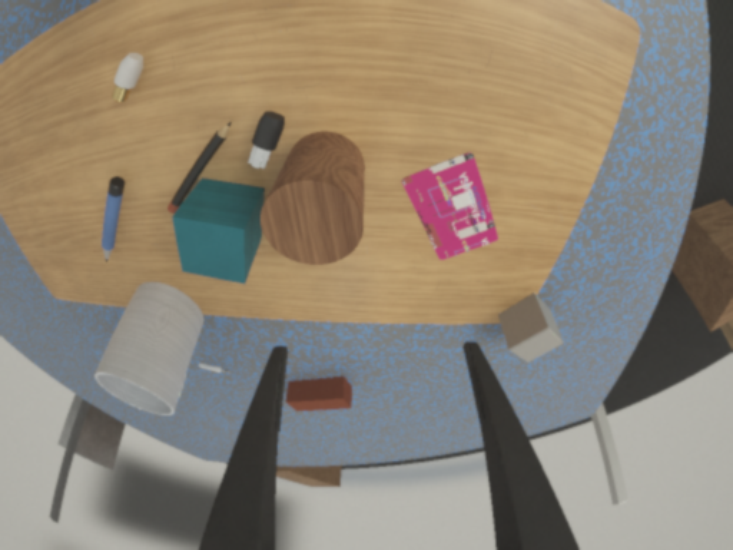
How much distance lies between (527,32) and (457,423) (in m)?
0.633

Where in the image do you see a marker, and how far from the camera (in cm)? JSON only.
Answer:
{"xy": [112, 214], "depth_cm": 21.2}

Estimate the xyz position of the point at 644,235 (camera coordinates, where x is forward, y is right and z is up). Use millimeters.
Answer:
(240, 286, 40)

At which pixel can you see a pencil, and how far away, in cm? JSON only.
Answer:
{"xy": [198, 166], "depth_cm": 19.5}

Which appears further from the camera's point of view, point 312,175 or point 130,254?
point 130,254

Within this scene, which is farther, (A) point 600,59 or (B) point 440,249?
(B) point 440,249

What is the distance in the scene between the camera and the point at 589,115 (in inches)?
6.62

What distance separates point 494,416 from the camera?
0.342ft

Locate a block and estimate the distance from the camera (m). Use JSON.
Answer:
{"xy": [219, 229], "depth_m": 0.183}

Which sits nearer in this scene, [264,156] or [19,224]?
[264,156]

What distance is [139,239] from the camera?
0.820ft

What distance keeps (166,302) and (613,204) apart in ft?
1.425

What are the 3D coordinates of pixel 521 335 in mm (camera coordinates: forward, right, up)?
(285, 152, -60)

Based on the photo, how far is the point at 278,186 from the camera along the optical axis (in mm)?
146

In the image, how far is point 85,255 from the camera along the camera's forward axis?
26.2cm

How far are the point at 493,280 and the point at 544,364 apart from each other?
0.233 m

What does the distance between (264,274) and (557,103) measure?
10.79 inches

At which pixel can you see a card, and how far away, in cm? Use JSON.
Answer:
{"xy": [453, 205], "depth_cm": 22.9}

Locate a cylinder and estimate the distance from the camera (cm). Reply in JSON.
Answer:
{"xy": [317, 201], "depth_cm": 15.0}

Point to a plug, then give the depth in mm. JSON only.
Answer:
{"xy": [267, 138], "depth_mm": 178}

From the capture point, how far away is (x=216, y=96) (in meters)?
0.168

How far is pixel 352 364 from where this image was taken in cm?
39.6

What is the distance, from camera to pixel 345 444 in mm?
685
